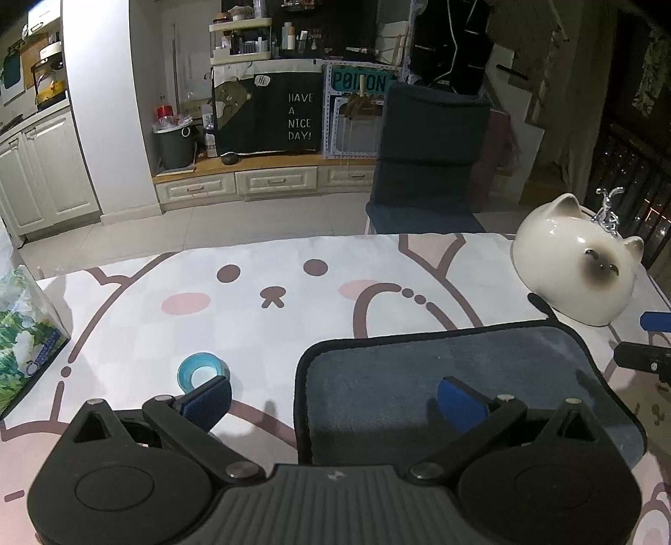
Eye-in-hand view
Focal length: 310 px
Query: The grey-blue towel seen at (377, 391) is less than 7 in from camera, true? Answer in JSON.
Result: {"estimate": false}
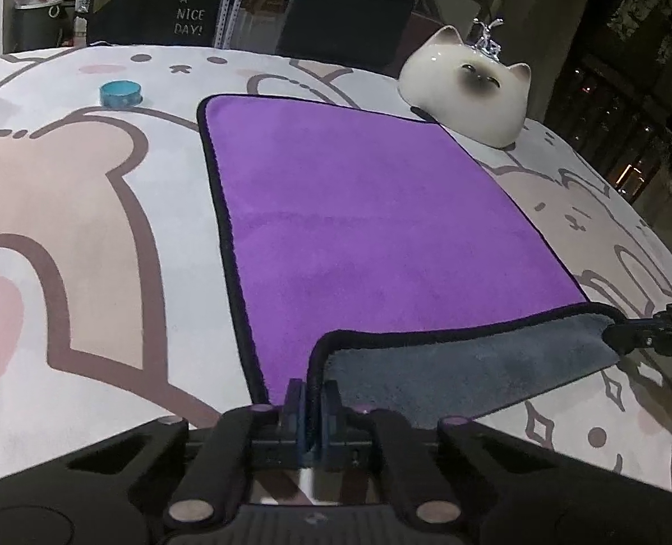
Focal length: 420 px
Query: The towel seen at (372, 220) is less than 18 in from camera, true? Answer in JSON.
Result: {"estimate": true}
